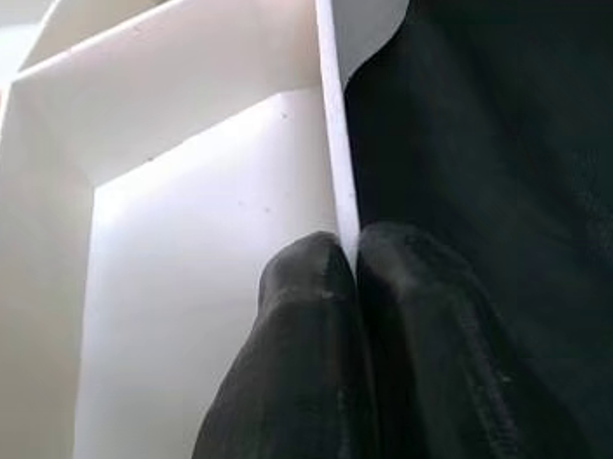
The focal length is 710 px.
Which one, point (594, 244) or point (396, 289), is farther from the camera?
point (594, 244)

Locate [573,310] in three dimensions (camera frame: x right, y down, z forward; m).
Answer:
(0.048, 0.015, 0.127)

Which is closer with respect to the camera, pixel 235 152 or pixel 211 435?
pixel 211 435

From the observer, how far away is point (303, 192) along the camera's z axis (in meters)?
0.14

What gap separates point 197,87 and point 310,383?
0.308 feet

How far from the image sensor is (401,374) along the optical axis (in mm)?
65

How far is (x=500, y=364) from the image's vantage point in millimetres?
67

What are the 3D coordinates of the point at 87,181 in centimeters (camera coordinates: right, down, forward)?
(-4.9, -1.0, 15.3)

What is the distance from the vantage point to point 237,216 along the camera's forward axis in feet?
0.48

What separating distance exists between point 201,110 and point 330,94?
36mm

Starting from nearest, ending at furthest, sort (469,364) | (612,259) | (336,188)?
(469,364), (336,188), (612,259)

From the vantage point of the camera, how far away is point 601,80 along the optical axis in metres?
0.15

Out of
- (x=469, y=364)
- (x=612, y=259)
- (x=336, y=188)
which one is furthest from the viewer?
(x=612, y=259)

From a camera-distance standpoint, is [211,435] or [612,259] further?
[612,259]

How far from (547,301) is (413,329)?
0.222 feet

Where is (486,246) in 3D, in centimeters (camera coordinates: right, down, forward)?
(3.5, 0.3, 13.7)

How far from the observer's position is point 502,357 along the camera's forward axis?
6.7 cm

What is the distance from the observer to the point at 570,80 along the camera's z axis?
0.494 feet

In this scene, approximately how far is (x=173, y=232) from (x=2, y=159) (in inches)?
1.52

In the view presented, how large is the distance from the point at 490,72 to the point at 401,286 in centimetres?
9.3

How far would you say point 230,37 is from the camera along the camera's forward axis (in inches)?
5.21

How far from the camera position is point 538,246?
0.13 m

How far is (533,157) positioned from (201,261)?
73 millimetres
